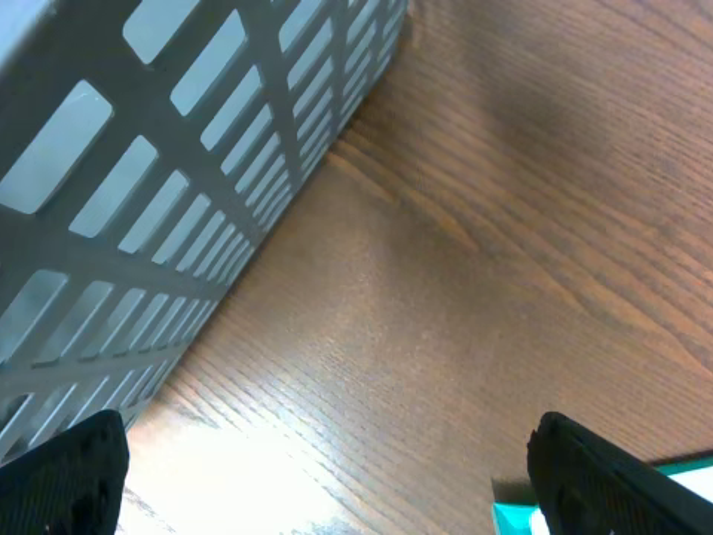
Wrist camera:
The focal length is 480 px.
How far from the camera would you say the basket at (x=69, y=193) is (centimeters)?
9.8 cm
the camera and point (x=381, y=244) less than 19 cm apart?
no
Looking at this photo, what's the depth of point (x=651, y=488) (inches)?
2.6 in
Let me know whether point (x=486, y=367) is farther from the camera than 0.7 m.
no
